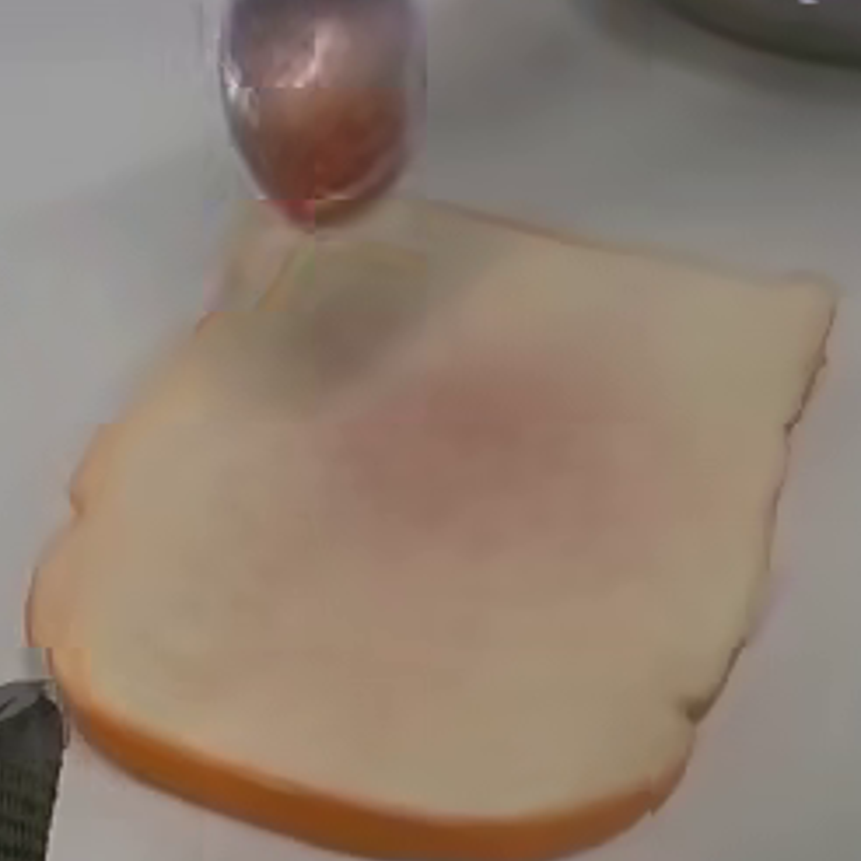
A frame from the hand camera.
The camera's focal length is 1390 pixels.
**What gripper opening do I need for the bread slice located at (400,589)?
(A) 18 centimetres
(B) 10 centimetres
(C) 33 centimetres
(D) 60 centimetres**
(B) 10 centimetres

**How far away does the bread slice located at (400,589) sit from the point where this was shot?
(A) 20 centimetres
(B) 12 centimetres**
(A) 20 centimetres

